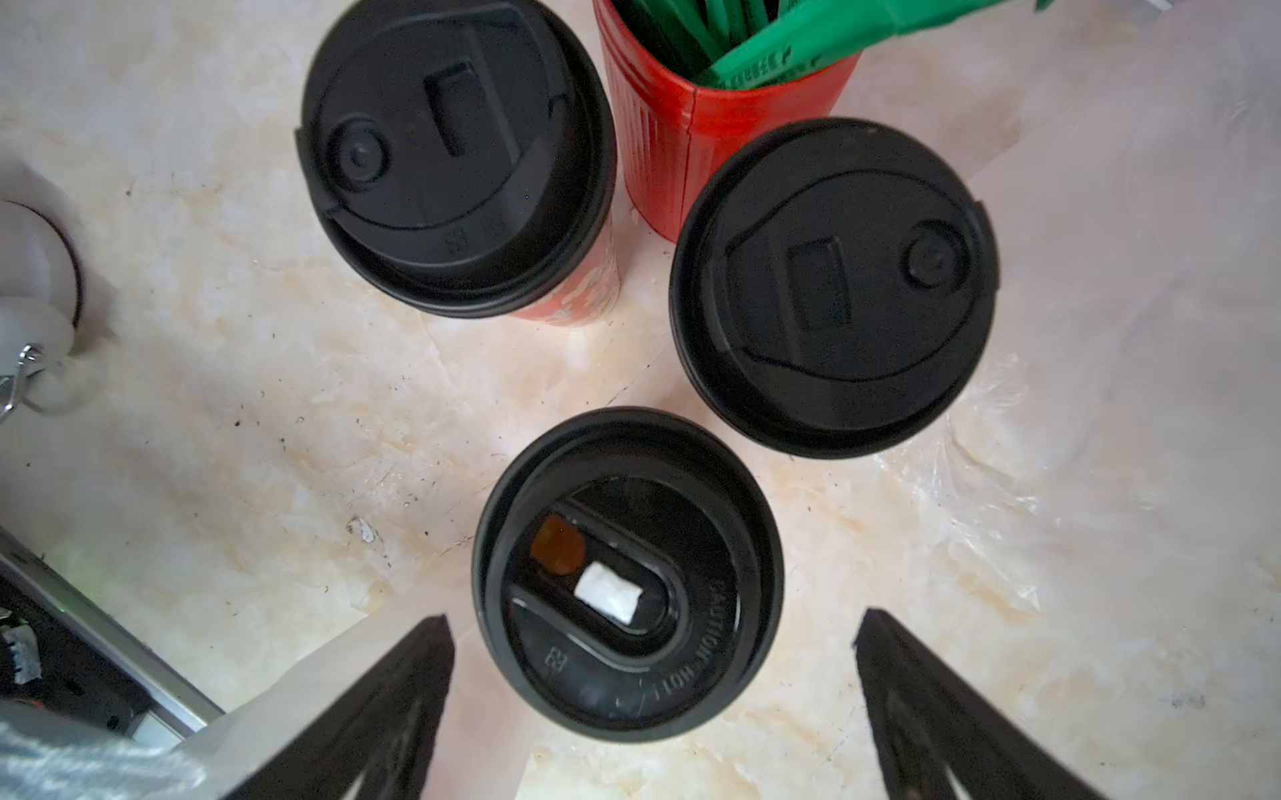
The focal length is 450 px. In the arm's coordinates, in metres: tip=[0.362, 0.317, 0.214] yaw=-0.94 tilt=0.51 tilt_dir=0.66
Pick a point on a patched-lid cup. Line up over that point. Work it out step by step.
Patched-lid cup: pixel (626, 574)
Spot straight below the gripper: (648, 604)
Gap right in the picture ~ -0.006 m
Gap up in the picture ~ 0.007 m
Picture right, in the arm's axes = (cos(yaw), sin(yaw)) = (cos(-0.94), sin(-0.94)) = (0.590, -0.808)
Picture up, in the arm's axes = (-sin(yaw), cos(yaw)) = (0.808, 0.590)
Move = gap right * picture right + gap up * picture up = -0.006 * (0.590, -0.808) + 0.007 * (0.808, 0.590) = (0.002, 0.009) m
New position = tip + move = (0.362, 0.317) + (0.002, 0.009) = (0.364, 0.326) m
Length of the move = sqrt(0.002**2 + 0.009**2) = 0.009 m
Lined up before the move (within 0.02 m)? 0.009 < 0.02, so yes
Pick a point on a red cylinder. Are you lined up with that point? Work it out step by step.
Red cylinder: pixel (665, 138)
Spot straight below the gripper: (648, 604)
Gap right in the picture ~ 0.005 m
Gap up in the picture ~ 0.147 m
Picture right, in the arm's axes = (cos(yaw), sin(yaw)) = (cos(-0.94), sin(-0.94)) = (0.590, -0.808)
Picture up, in the arm's axes = (-sin(yaw), cos(yaw)) = (0.808, 0.590)
Move = gap right * picture right + gap up * picture up = 0.005 * (0.590, -0.808) + 0.147 * (0.808, 0.590) = (0.122, 0.083) m
New position = tip + move = (0.362, 0.317) + (0.122, 0.083) = (0.484, 0.400) m
Length of the move = sqrt(0.122**2 + 0.083**2) = 0.148 m
Lined up (within 0.02 m)? 0.148 >= 0.02, so no
